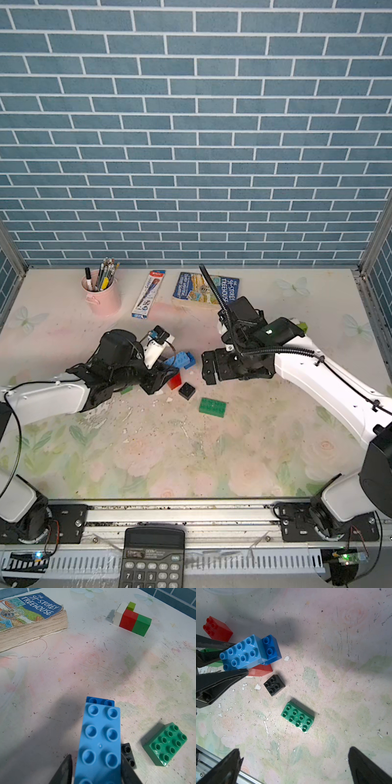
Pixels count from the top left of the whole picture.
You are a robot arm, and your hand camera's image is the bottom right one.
The camera depth at the long light blue lego brick at (242, 654) is 148 millimetres.
To fit around the black square brick at (273, 684), the fingers should spread 36 millimetres.
The darker blue brick at (271, 649) has a depth from the camera of 160 millimetres.
In this image, the depth of the black square brick at (273, 684) is roughly 234 millimetres.
